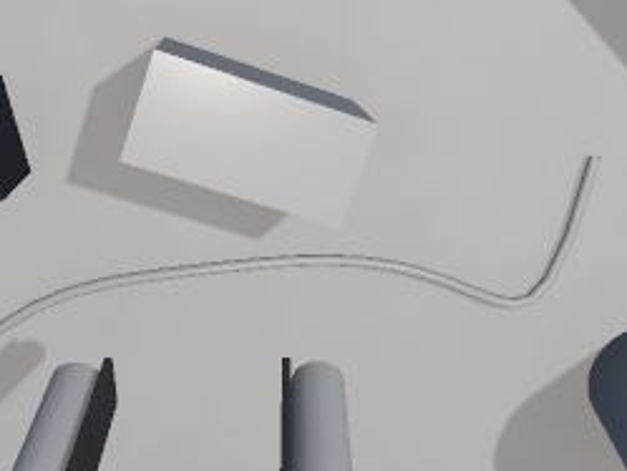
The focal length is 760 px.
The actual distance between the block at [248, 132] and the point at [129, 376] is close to 6.0 in.
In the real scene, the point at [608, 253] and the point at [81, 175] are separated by 9.9 in, point to point.
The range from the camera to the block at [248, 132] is 11.0 in.
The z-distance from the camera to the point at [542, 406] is 15.8 in.
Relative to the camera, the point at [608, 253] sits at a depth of 14.9 in.
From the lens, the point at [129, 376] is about 14.5 in away.
